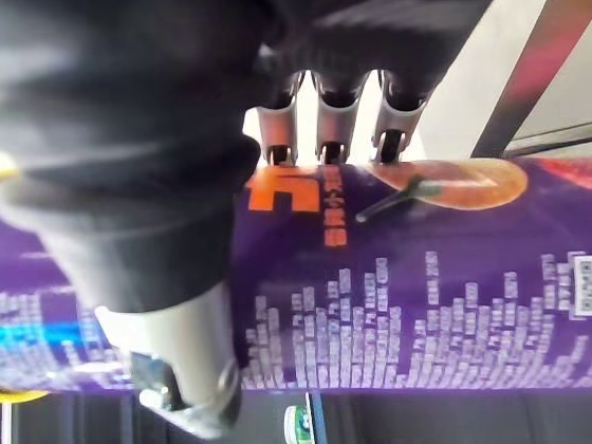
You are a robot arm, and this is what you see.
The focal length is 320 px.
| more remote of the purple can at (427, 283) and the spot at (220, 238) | purple can at (427, 283) |
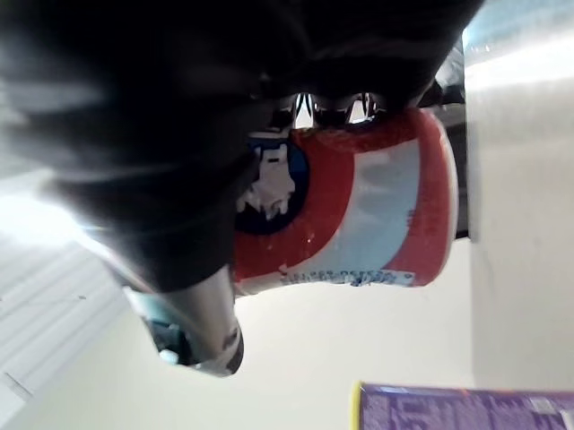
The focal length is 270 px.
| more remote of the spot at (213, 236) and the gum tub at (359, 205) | gum tub at (359, 205) |
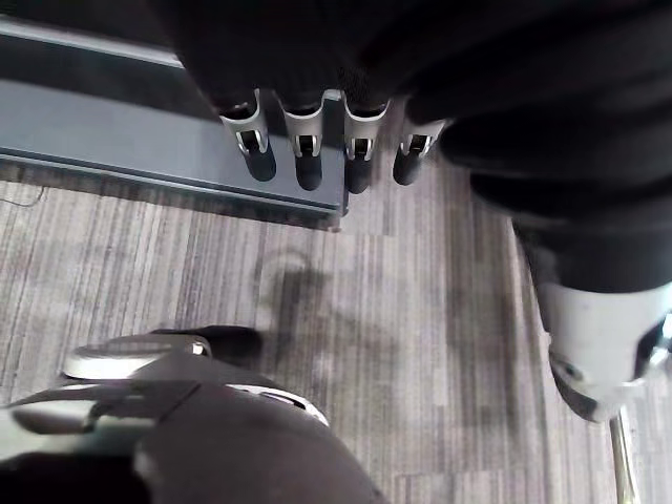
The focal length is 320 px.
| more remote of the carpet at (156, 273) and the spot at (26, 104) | carpet at (156, 273) |
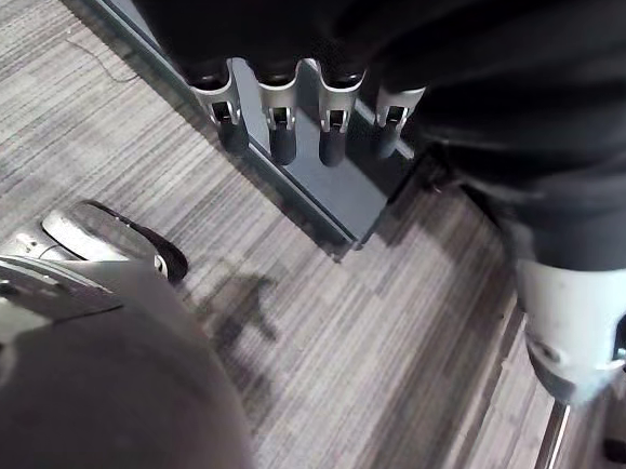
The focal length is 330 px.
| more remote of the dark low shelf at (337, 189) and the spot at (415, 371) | spot at (415, 371) |
